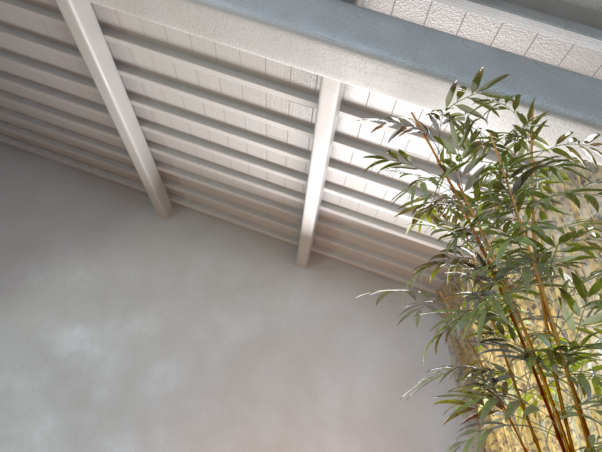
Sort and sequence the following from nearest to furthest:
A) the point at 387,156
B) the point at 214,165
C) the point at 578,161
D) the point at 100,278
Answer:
1. the point at 578,161
2. the point at 387,156
3. the point at 214,165
4. the point at 100,278

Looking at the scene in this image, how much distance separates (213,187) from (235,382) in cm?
237

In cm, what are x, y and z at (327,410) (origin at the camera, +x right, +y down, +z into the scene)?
(32, 221, 625)

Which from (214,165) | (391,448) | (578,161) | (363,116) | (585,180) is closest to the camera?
(578,161)

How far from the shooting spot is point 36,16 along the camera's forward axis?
4293 millimetres

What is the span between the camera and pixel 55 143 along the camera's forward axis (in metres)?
6.69

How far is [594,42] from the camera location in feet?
9.07

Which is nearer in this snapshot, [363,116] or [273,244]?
[363,116]

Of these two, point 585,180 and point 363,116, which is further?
point 585,180

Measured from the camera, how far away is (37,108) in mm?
5885

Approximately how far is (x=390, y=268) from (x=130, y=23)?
13.6 ft

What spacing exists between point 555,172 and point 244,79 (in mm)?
2665

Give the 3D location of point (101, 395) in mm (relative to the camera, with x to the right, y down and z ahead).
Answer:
(-2358, 2009, 6177)

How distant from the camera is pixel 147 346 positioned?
6430 millimetres

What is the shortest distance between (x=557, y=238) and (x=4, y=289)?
1048cm

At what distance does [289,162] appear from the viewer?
513 cm

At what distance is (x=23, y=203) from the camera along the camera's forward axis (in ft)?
23.3

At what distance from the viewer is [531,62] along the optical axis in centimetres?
270

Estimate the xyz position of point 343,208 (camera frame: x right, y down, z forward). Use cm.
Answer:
(45, -19, 559)

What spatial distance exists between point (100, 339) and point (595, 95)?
231 inches

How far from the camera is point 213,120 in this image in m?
4.92

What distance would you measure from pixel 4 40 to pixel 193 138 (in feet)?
6.42

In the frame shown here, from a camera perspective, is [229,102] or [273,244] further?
[273,244]
